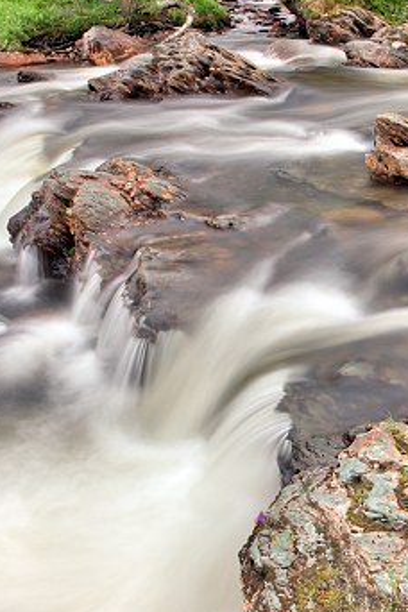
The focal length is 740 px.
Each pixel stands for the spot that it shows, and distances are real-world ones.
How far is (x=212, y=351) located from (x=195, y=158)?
501cm

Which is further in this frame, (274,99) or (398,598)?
(274,99)

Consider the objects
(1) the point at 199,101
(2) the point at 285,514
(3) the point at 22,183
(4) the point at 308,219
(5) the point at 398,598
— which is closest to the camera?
(5) the point at 398,598

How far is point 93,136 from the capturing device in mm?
12606

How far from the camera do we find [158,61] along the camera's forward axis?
15.8 m

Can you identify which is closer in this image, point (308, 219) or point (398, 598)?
point (398, 598)

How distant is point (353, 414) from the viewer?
4.85m

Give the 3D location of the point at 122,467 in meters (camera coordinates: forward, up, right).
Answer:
(5.72, -1.26, -0.63)

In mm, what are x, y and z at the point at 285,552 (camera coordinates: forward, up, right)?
(3396, -1165, 384)

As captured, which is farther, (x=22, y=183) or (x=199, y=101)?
(x=199, y=101)

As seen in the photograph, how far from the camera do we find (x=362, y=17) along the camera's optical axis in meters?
20.9

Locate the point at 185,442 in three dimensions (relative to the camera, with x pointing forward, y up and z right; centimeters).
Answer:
(585, -109, -15)

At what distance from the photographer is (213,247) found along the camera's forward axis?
25.5 ft

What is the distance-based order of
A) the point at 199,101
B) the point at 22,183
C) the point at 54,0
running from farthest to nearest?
the point at 54,0 > the point at 199,101 > the point at 22,183

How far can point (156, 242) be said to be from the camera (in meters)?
7.76

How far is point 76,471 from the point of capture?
18.8 feet

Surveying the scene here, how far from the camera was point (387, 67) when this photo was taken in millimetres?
17284

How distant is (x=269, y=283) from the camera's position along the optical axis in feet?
23.9

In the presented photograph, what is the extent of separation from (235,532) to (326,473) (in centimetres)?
100

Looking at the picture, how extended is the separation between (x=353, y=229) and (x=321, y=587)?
18.1 feet

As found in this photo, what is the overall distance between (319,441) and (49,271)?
500 centimetres

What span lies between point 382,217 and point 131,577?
17.1 ft

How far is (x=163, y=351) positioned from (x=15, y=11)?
18570 millimetres
